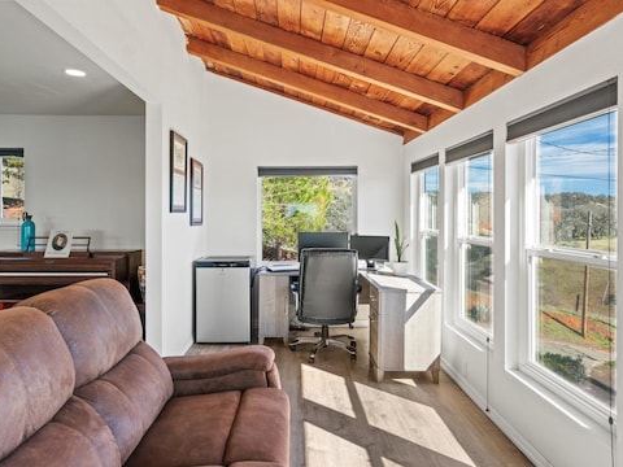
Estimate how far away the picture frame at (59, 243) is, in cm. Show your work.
Endpoints: (45, 246), (71, 246)
Physical span: about 24.4 cm
Span in the image = 71 - 45 = 26 px
Focal length: about 450 px
Distance from the camera = focal length * physical span / span in the image = 450 * 24.4 / 26 = 422.3 cm
